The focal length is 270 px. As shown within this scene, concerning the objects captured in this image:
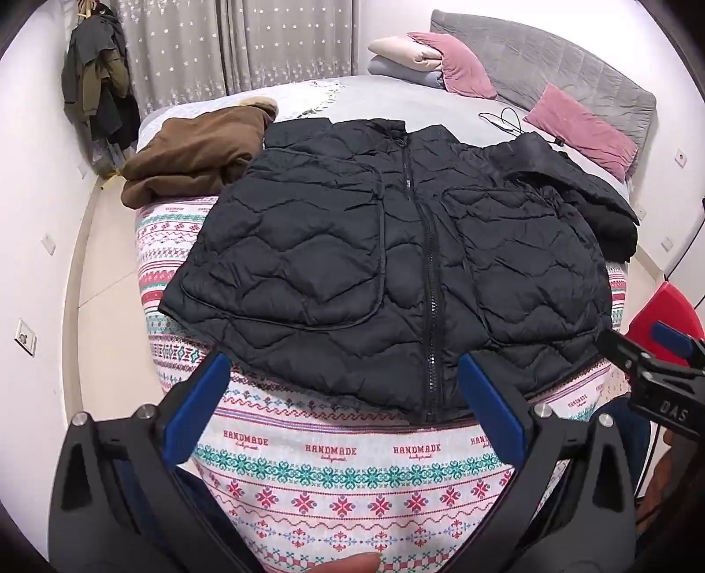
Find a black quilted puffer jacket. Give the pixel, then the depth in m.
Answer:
(375,265), 0.267 m

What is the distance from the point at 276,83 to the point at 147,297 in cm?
230.4

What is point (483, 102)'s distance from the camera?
3.698 feet

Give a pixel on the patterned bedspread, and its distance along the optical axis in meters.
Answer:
(331, 467), 0.171 meters

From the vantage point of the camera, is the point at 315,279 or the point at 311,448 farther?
the point at 315,279

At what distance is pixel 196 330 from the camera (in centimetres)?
23.5

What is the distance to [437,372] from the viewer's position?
8.19 inches

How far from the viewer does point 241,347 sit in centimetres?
23.1

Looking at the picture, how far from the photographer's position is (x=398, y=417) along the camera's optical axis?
0.201 metres

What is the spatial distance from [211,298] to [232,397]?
10.1cm

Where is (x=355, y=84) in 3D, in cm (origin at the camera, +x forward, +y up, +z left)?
(111.3, 101.3, -6.6)

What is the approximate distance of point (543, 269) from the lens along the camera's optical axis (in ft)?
0.835

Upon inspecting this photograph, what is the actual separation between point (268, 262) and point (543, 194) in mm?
467

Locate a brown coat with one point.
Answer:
(198, 154)

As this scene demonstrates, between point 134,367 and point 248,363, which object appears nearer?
point 248,363

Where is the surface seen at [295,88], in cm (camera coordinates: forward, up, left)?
(104.5, 93.5, 22.8)

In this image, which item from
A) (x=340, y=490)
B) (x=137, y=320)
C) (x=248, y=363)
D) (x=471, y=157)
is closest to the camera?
(x=340, y=490)

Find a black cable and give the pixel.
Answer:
(507, 119)

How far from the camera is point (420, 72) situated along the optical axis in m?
1.206

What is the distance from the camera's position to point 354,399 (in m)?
0.189

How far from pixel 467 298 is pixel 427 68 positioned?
1593 millimetres
